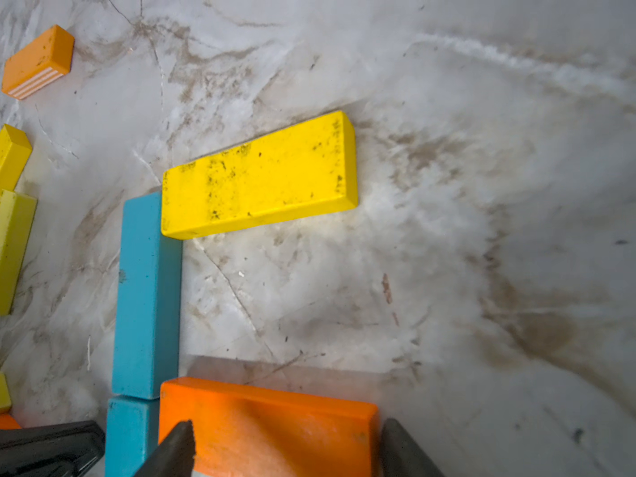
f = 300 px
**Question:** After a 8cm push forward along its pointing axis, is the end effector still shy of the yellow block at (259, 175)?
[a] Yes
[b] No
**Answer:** [b] No

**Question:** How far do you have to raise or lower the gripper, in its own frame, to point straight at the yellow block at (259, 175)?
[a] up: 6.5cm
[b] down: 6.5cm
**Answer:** [a] up: 6.5cm

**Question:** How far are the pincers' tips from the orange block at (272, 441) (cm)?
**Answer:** 0.8cm

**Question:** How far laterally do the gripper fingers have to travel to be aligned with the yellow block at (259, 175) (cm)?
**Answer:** left: 1.2cm

